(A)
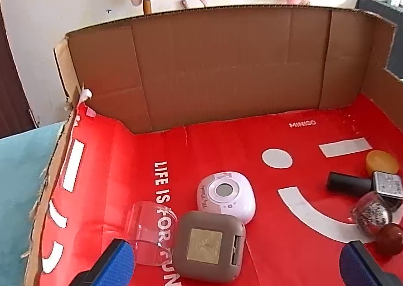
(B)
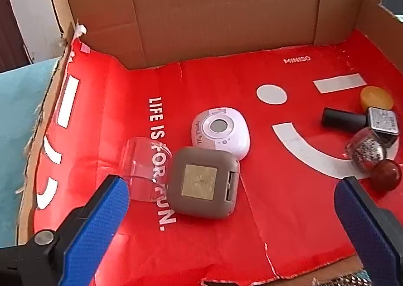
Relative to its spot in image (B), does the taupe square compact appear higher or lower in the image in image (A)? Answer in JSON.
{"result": "lower"}

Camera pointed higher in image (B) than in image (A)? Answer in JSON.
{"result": "no"}

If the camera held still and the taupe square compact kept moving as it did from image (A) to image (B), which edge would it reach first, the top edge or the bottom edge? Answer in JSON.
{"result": "the top edge"}

